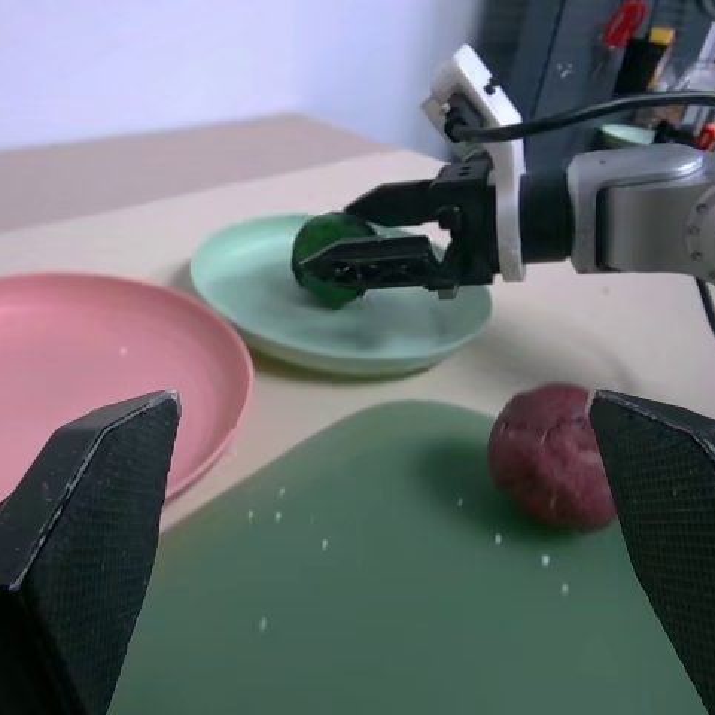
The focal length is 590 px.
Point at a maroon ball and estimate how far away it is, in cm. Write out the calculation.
Location: (545, 461)
Endpoints: (531, 392), (561, 525)
Size in pixels = sqrt((561 - 531)^2 + (525 - 392)^2) = 136 px
Actual size ≈ 5.2 cm
Distance = focal length * actual size / size in pixels = 590 * 5.2 / 136 = 22.6 cm
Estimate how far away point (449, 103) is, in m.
0.288
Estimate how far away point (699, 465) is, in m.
0.071
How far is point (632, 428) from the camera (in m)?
0.087
